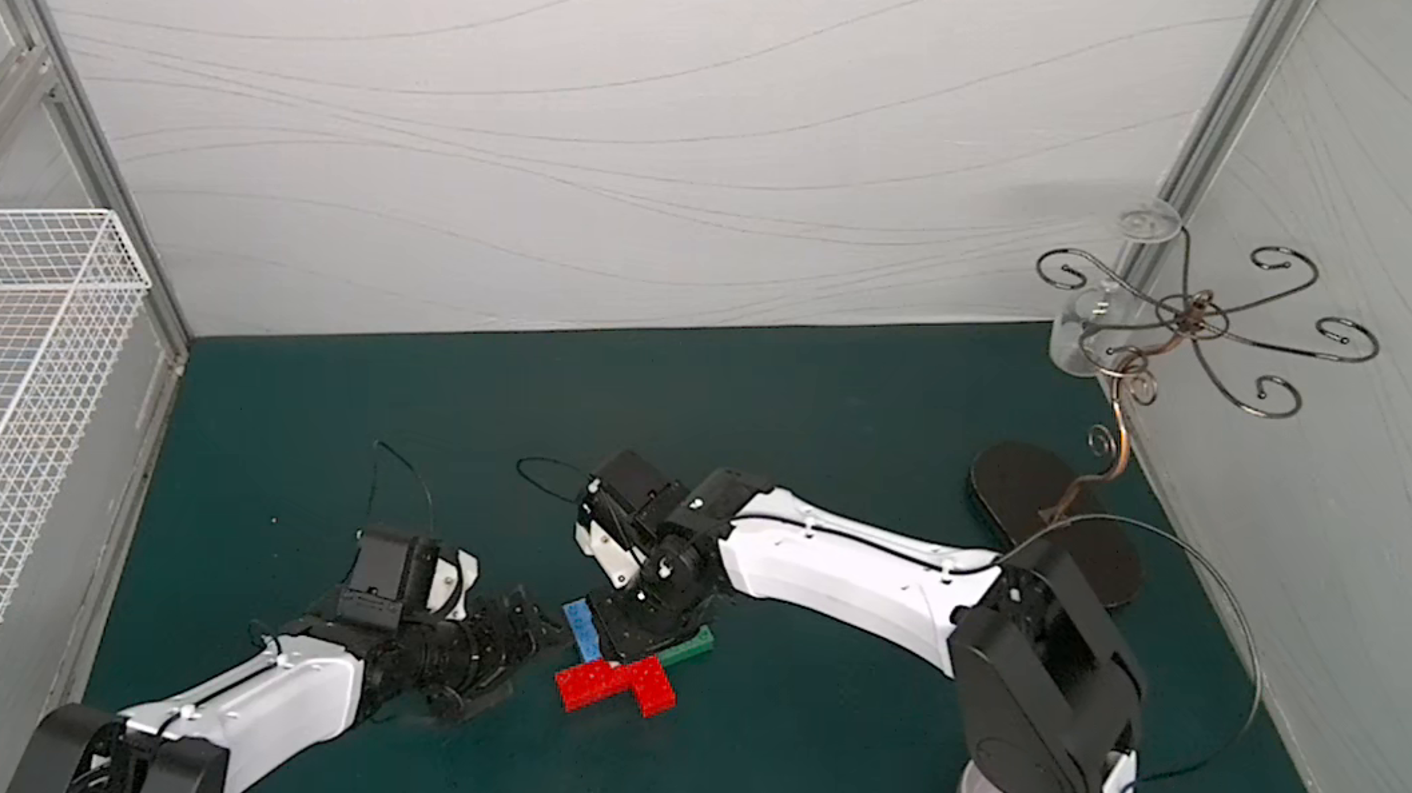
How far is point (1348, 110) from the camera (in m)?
0.893
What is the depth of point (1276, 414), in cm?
72.5
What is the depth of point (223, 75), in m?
0.990
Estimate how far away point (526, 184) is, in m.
1.106
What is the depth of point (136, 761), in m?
0.489
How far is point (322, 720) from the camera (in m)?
0.621
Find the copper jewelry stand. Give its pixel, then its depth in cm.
(1072, 529), 104.0 cm
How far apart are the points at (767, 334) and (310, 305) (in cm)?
58.4
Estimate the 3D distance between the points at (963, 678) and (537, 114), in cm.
74.0
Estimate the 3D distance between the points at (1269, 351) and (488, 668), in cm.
68.3
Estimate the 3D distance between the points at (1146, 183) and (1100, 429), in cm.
35.5
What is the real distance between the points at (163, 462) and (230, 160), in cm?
34.6
